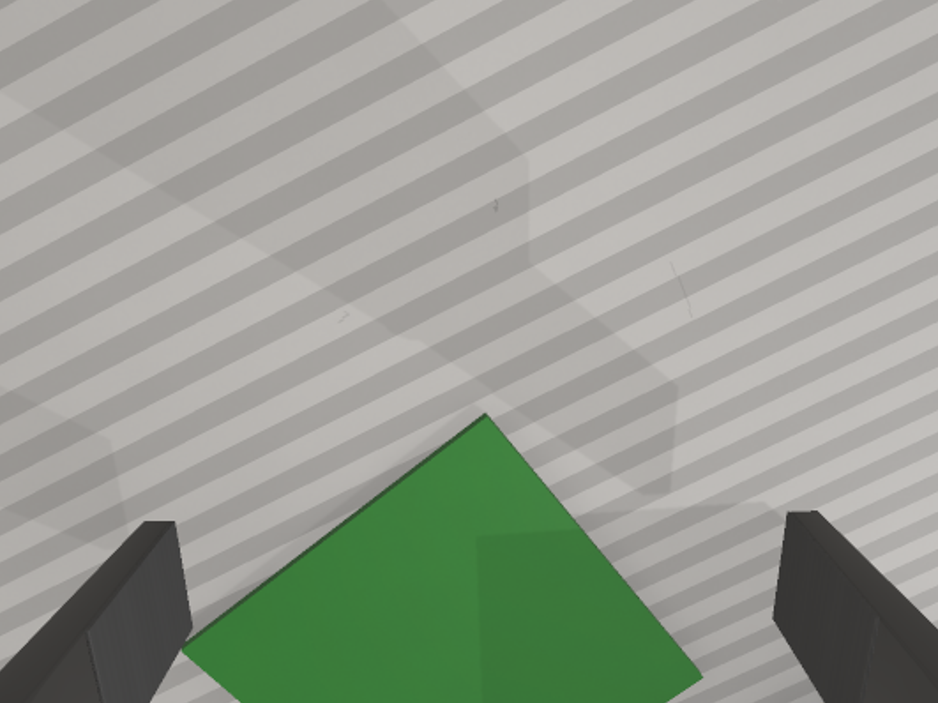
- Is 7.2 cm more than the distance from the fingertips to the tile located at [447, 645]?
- Yep.
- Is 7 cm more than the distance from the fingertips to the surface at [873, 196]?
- Nope.
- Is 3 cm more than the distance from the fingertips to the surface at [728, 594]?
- Nope.
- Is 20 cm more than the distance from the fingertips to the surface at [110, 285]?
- Yep.
